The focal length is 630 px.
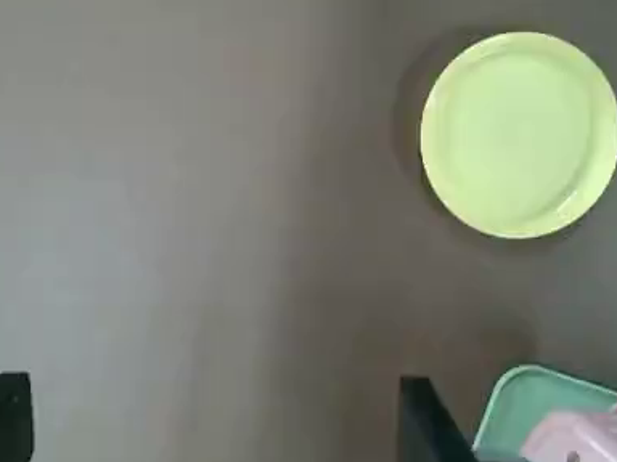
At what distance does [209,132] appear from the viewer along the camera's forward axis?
1.824 feet

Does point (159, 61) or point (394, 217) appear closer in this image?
point (159, 61)

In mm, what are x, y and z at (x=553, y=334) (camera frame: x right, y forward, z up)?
(231, 623, -97)

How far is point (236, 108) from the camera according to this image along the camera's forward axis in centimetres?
55.7

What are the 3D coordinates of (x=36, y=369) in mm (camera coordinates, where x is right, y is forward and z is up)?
(-251, 562, -128)

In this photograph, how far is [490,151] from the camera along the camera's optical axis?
588 mm

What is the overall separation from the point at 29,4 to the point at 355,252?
1.218 ft

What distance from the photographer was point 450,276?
603mm

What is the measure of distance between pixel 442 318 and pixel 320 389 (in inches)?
5.22

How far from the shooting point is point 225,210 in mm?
567

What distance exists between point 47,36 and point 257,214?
248 mm

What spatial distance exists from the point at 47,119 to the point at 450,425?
507 mm

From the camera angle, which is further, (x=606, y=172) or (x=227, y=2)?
(x=606, y=172)

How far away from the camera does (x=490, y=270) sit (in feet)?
1.993

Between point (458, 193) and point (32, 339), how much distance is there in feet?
1.354

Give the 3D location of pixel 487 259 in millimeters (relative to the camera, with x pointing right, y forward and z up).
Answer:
(167, 606, -25)

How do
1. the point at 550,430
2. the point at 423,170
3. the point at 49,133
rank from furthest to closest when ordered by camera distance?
the point at 423,170, the point at 49,133, the point at 550,430

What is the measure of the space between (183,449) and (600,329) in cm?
41.2

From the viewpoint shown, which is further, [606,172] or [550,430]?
[606,172]

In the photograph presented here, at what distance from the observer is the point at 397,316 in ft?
1.973

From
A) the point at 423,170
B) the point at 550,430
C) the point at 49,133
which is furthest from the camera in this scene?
the point at 423,170

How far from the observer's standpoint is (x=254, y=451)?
600 mm

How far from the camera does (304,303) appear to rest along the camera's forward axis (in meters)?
0.588
